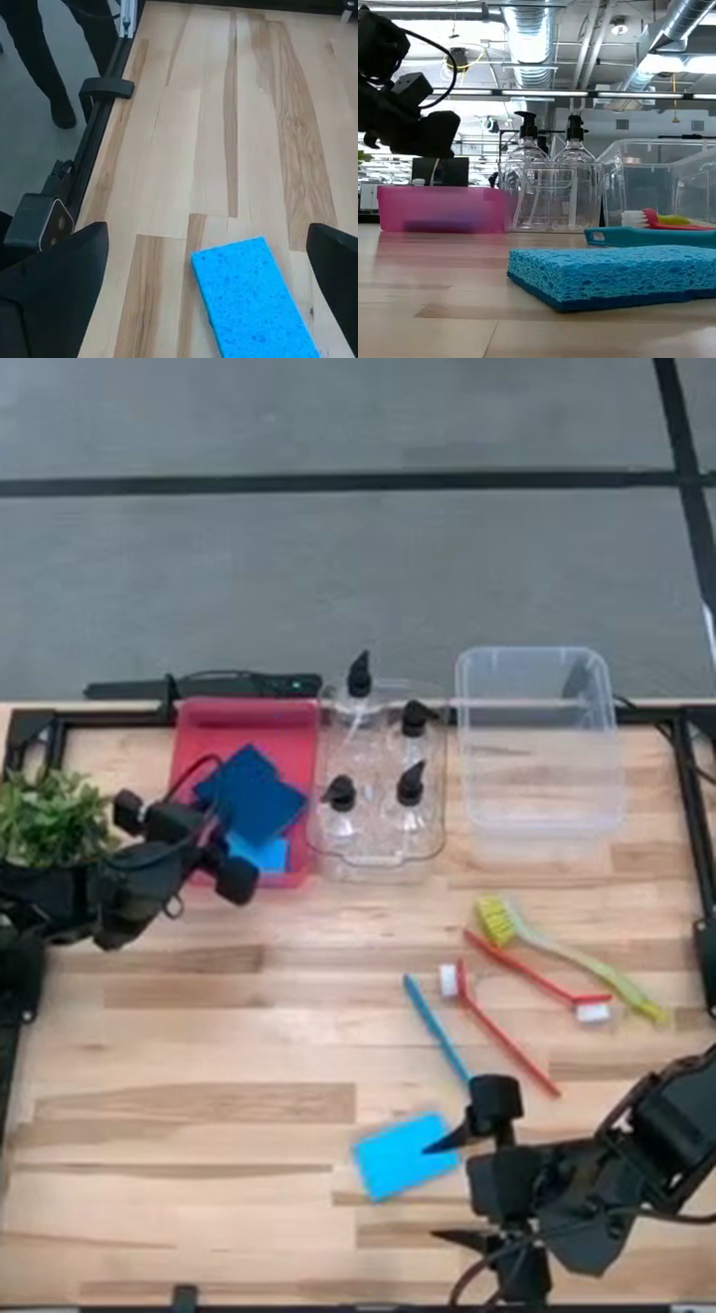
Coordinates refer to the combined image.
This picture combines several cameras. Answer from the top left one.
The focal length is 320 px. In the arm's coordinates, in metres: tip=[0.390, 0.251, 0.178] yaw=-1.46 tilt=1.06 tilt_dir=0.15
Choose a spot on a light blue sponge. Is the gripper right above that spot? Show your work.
Light blue sponge: pixel (252, 297)
Spot straight below the gripper: (204, 350)
Gap right in the picture ≈ 0.037 m
Gap up in the picture ≈ 0.034 m
Picture right, in the arm's axes = (cos(yaw), sin(yaw)) = (cos(-1.46), sin(-1.46)) = (0.111, -0.994)
Picture up, in the arm's axes = (-sin(yaw), cos(yaw)) = (0.994, 0.111)
Move = gap right * picture right + gap up * picture up = 0.037 * (0.111, -0.994) + 0.034 * (0.994, 0.111) = (0.038, -0.033) m
Target = tip + move = (0.390, 0.251) + (0.038, -0.033) = (0.428, 0.218) m
Distance to move = sqrt(0.038^2 + (-0.033)^2) = 0.050 m
Lined up (within 0.02 m)? 0.050 >= 0.02, so no
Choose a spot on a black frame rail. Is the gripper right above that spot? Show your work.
Black frame rail: pixel (75, 163)
Spot straight below the gripper: (204, 350)
Gap right in the picture ≈ -0.125 m
Gap up in the picture ≈ 0.170 m
Picture right, in the arm's axes = (cos(yaw), sin(yaw)) = (cos(-1.46), sin(-1.46)) = (0.111, -0.994)
Picture up, in the arm's axes = (-sin(yaw), cos(yaw)) = (0.994, 0.111)
Move = gap right * picture right + gap up * picture up = -0.125 * (0.111, -0.994) + 0.170 * (0.994, 0.111) = (0.155, 0.143) m
Target = tip + move = (0.390, 0.251) + (0.155, 0.143) = (0.545, 0.394) m
Distance to move = sqrt(0.155^2 + 0.143^2) = 0.211 m
Lined up (within 0.02 m)? 0.211 >= 0.02, so no
